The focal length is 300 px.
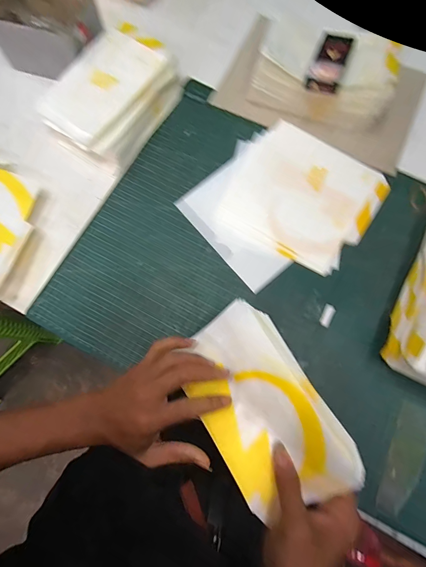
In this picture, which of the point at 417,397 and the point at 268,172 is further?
the point at 268,172

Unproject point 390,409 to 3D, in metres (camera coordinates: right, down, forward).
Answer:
(0.219, 0.155, 0.374)

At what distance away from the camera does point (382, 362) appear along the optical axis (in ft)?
1.27

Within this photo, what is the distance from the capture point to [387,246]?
0.43 meters

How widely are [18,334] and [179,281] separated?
0.70 metres

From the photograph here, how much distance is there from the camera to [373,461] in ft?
1.19

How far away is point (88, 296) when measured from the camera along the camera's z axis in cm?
41.3

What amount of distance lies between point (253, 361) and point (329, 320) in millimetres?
148

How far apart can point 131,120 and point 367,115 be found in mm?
346

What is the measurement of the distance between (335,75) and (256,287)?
308 millimetres

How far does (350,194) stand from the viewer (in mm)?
443

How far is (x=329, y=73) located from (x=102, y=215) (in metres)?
0.37

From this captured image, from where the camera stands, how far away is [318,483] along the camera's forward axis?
285 mm

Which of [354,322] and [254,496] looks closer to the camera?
[254,496]

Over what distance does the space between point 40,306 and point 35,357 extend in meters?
0.80

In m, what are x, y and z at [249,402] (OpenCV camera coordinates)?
(0.039, 0.126, 0.320)

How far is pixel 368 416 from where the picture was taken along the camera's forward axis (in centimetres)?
37.1

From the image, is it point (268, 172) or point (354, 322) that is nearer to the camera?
point (354, 322)

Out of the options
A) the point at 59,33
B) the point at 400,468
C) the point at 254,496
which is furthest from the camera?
the point at 59,33

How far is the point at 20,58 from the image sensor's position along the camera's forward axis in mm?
484

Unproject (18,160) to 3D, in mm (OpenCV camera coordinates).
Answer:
(-305, -194, 474)

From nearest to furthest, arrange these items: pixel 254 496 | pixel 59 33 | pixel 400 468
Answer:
pixel 254 496 → pixel 400 468 → pixel 59 33

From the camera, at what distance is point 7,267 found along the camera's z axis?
1.290ft
